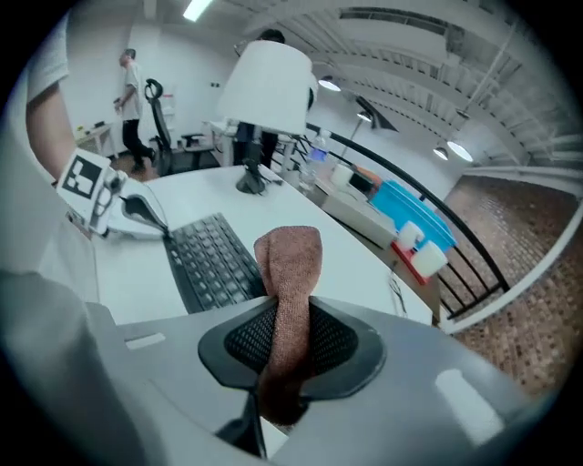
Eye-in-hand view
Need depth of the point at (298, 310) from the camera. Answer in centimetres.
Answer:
Estimated at 9.1 cm.
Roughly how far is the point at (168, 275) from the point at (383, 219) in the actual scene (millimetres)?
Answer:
Around 556 mm.
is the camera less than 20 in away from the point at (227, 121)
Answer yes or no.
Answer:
No.
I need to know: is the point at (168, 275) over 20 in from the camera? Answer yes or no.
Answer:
No.
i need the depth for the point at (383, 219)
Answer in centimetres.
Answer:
Roughly 40.3 cm.
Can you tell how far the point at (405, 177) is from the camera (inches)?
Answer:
About 42.5 in.
